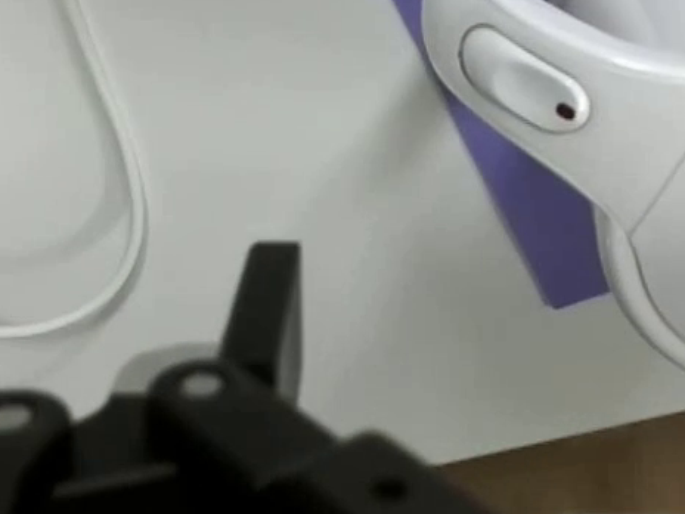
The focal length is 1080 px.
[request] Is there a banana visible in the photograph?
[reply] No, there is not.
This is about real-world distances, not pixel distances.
[request] Judging from the image, how far is the point at 448,426 from the point at 467,228? Answer in a sentence.
[reply] Taking depth into account, the point at 448,426 and the point at 467,228 are 12.4 cm apart.
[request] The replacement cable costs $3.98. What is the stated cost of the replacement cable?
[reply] $3.98
[request] Estimate the real-world distance between the point at 461,426 and the white counter at 270,46. Answer in a sentence.
[reply] The straight-line distance between the point at 461,426 and the white counter at 270,46 is 23.0 cm.
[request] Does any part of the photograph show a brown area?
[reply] Yes, a brown area is visible in the lower right corner.
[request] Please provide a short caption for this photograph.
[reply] A black gripper is positioned above a white surface with a white cable and a curved white device resting by a flat purple object.
